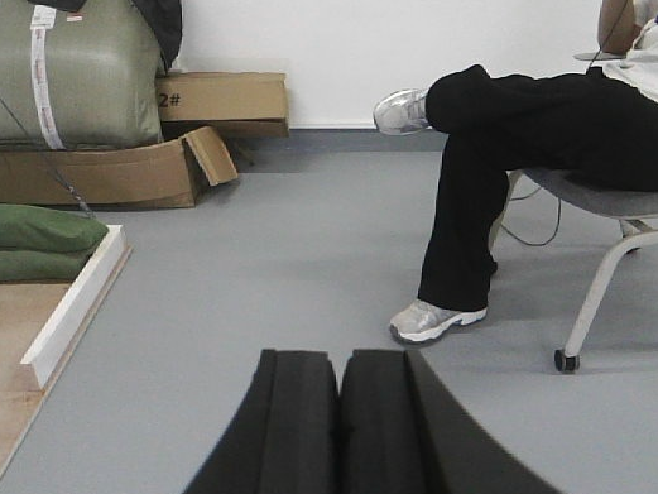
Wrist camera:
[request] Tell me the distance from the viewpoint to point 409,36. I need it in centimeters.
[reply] 248.3 cm.
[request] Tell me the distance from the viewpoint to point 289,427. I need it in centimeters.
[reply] 9.8 cm.
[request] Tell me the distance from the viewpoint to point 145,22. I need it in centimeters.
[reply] 223.0 cm.
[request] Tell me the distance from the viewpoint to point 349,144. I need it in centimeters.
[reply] 272.7 cm.
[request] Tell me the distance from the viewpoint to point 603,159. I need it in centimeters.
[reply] 118.4 cm.
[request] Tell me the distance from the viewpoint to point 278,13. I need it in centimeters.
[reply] 245.3 cm.
